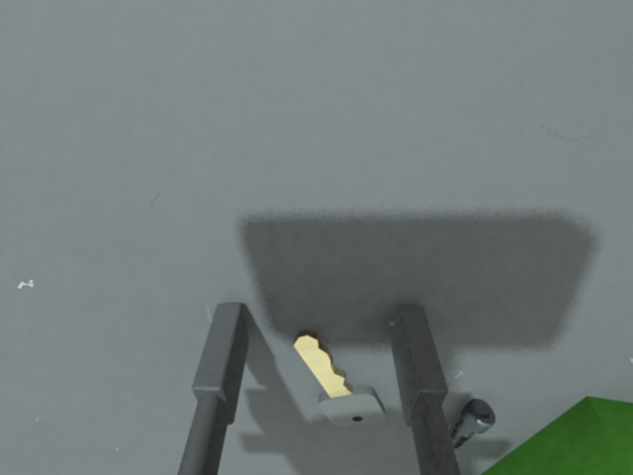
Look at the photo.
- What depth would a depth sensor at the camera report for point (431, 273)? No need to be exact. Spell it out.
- eight centimetres
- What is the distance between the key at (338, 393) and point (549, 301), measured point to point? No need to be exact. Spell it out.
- seven centimetres
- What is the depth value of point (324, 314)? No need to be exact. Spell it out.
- ten centimetres
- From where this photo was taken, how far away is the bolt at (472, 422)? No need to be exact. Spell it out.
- eleven centimetres
